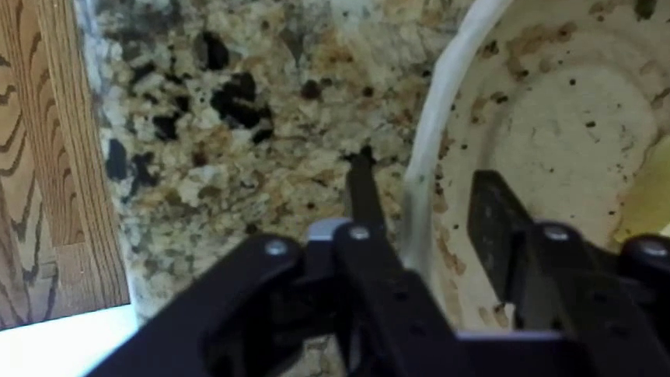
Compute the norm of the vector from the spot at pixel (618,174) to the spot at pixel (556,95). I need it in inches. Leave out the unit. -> 2
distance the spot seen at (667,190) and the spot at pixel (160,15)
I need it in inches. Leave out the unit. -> 8
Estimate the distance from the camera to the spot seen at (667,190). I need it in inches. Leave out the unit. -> 9
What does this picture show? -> A close-up from above shows black gripper fingers at the rim of a pale, food-stained dish on a speckled stone countertop, with a wood surface at the left.
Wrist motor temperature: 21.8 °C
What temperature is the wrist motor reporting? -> The wrist motor is reporting 21.8 °C.
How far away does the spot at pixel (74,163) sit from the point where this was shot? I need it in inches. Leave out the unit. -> 41
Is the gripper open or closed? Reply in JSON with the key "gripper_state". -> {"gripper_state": "open"}
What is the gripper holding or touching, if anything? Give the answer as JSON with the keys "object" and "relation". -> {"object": "rim of a pale, stained dish", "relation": "between the fingers, contact unclear"}
